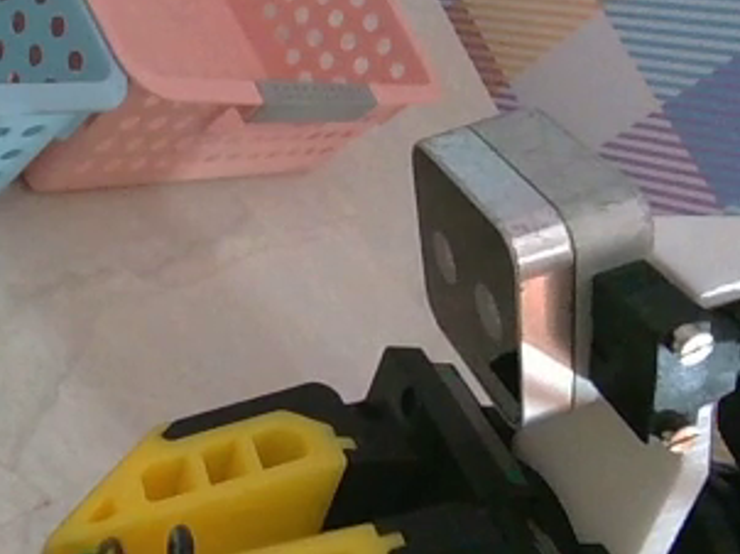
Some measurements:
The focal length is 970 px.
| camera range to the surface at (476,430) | 20 centimeters |
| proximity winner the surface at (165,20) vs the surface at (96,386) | The surface at (96,386) |
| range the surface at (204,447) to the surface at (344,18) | 36 centimeters |
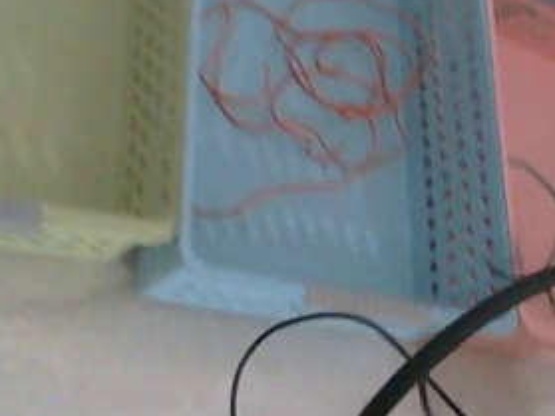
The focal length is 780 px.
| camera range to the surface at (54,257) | 40 centimeters |
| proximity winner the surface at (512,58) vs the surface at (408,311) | The surface at (408,311) |
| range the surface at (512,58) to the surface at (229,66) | 27 centimeters |
